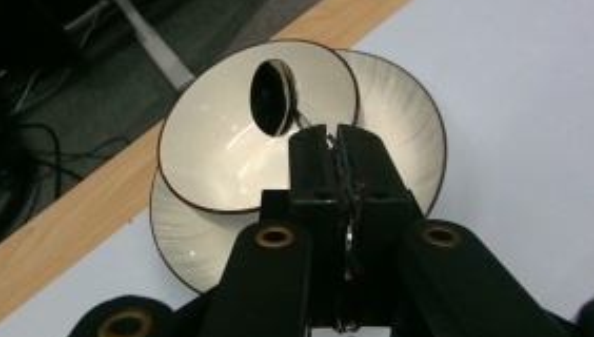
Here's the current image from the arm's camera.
Question: how far away is point [26, 199] from the camera in this shot
Answer: Roughly 1362 mm from the viewpoint.

Question: From the camera, how far is point [26, 106]?
Answer: Close to 1685 mm.

Question: Can you tell how far point [367, 308] is from the camera?
Answer: Estimated at 86 mm.

Question: For this image, determine the depth of point [167, 196].
Answer: Point [167, 196] sits about 284 mm away.

Question: Measure how far point [367, 308] and point [97, 203] are from each other.
Answer: It comes to 337 mm.

Question: What is the direct line distance between point [167, 196] and point [26, 199]?
Answer: Somewhere around 1307 mm.

Question: How do point [258, 161] and point [411, 329] compare, which is closer to the camera?
Answer: It's point [411, 329].

